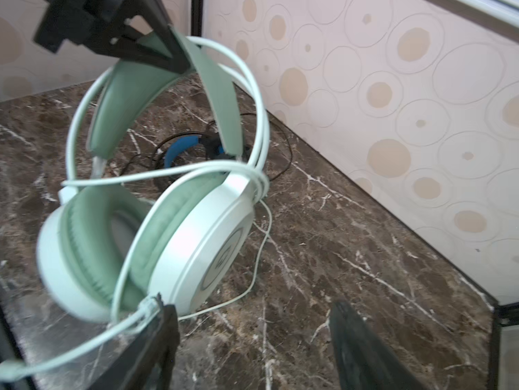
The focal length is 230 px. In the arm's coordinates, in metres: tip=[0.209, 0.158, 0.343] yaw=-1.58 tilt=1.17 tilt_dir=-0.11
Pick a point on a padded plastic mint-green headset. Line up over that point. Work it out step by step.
Padded plastic mint-green headset: at (99, 266)
Going straight down, the gripper lands at: (201, 365)
Gap right in the picture ≈ -0.086 m
Gap up in the picture ≈ 0.035 m
Picture right, in the arm's axes = (cos(yaw), sin(yaw)) = (cos(-1.58), sin(-1.58)) = (-0.009, -1.000)
Picture up, in the arm's axes = (-sin(yaw), cos(yaw)) = (1.000, -0.009)
Move = gap right × picture right + gap up × picture up = -0.086 × (-0.009, -1.000) + 0.035 × (1.000, -0.009) = (0.036, 0.086) m
Target = tip + move = (0.209, 0.158) + (0.036, 0.086) = (0.245, 0.244) m
Distance to move = √(0.036² + 0.086²) = 0.093 m
Lined up to begin with (within 0.02 m)? 0.093 ≥ 0.02, so no
